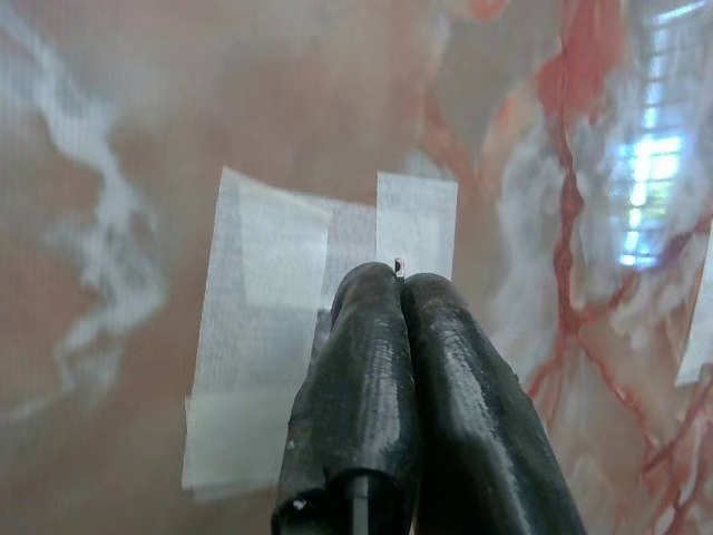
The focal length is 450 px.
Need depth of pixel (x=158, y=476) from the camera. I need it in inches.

4.4 inches

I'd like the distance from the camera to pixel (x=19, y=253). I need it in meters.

0.094 meters

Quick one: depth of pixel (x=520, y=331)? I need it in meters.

0.176 meters

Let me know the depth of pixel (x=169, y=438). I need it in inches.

4.4 inches

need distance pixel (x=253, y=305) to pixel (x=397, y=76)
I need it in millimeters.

79 millimeters

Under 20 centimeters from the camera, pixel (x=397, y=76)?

yes

